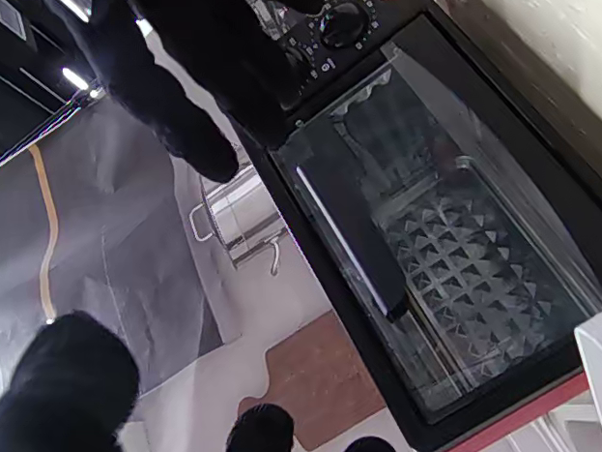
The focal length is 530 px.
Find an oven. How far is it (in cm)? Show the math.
Location: (474, 245)
Endpoints: (324, 290), (547, 124)
Size in pixels = √((547 - 324)² + (290 - 124)²) = 278 px
Actual size ≈ 17.5 cm
Depth = focal length · actual size / size in pixels = 530 · 17.5 / 278 = 33.4 cm
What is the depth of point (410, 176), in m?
0.363
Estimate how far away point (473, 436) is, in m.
0.303
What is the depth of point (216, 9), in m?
0.196
